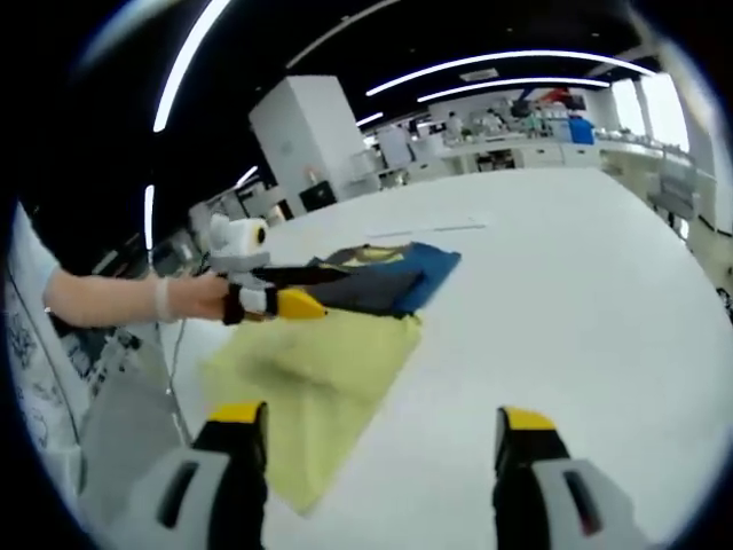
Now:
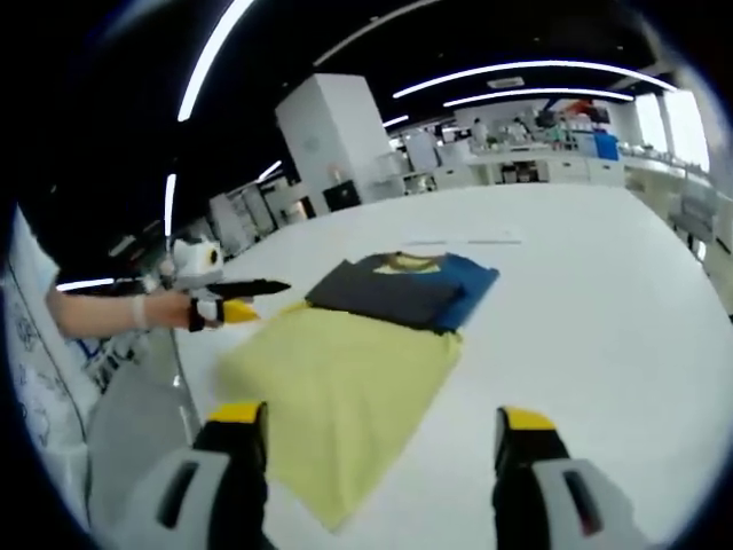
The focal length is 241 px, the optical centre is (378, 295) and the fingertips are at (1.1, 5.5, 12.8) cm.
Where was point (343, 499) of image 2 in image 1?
[311, 481]
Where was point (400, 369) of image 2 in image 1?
[361, 354]
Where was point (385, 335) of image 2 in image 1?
[348, 323]
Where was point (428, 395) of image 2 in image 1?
[389, 379]
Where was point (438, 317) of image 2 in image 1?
[398, 303]
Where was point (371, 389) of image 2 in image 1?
[335, 374]
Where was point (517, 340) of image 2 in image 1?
[476, 320]
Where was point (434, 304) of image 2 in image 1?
[395, 290]
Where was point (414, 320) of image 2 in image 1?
[375, 307]
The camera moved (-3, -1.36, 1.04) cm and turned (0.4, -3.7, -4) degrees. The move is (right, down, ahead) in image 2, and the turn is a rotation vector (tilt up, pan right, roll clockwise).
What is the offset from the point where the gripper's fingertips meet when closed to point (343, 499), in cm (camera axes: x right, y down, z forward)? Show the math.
In image 1: (311, 481)
Lens distortion: too large to triangulate
Depth ≈ 14.7 cm
Right of the camera ≈ -2.9 cm
Down from the camera ≈ 17.0 cm
From the fingertips = (right, down, depth) − fingertips = (-2.9, 17.0, 14.7) − (1.1, 5.5, 12.8) = (-4.0, 11.5, 1.9) cm
Between the fingers? no
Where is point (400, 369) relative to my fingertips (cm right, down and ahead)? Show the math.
In image 1: (361, 354)
Lens distortion: small
Corrected for the turn = (361, 354) rotated by (-0.4, 3.7, 4) degrees = (372, 355)
Shift in x = 372 − 400 = -28 px
Pixels from centre = 372 − 378 = -6 px
Depth = (focal length × move right − pixels from centre × move ahead) / shift = (241 × (-3) − (-6) × 1.04) / (-28) = (-723 − (-6.24)) / (-28) = -716.76 / (-28) = 25.6 cm
Right of the camera ≈ 2.4 cm
Down from the camera ≈ 8.1 cm
From the fingertips = (right, down, depth) − fingertips = (2.4, 8.1, 25.6) − (1.1, 5.5, 12.8) = (1.3, 2.6, 12.8) cm
Between the fingers? no
